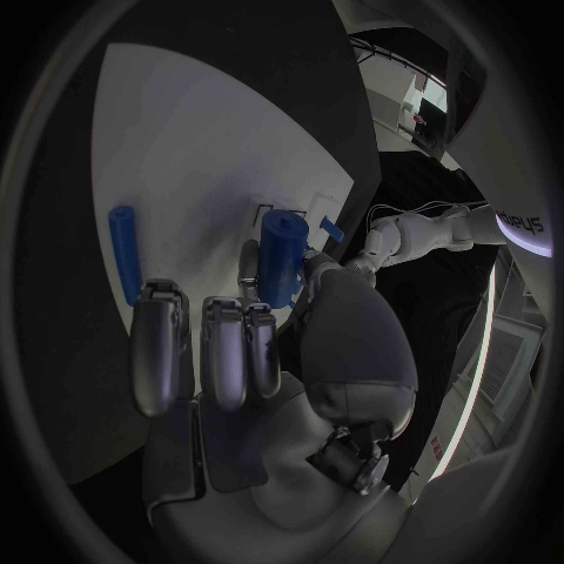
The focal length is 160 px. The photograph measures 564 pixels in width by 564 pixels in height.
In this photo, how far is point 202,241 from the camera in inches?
4.53

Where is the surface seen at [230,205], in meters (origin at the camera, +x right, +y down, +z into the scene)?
(-0.038, -0.049, 0.118)

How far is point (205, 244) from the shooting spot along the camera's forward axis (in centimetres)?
11.9

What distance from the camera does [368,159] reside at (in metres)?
0.297

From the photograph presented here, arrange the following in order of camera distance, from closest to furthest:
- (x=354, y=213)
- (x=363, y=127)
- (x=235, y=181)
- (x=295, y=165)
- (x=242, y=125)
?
(x=242, y=125) → (x=235, y=181) → (x=295, y=165) → (x=363, y=127) → (x=354, y=213)

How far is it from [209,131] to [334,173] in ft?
0.651

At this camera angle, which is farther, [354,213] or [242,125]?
[354,213]

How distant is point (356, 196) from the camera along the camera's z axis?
1.217 feet

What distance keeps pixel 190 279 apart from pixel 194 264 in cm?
1.2

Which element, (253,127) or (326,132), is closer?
(253,127)

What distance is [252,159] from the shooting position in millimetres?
108

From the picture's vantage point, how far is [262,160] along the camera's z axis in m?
0.115

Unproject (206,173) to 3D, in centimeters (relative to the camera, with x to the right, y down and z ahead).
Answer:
(-4.7, -5.6, 8.8)

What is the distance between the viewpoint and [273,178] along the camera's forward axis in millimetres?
135

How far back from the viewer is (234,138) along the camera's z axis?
3.46 inches

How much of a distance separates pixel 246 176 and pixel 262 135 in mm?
29
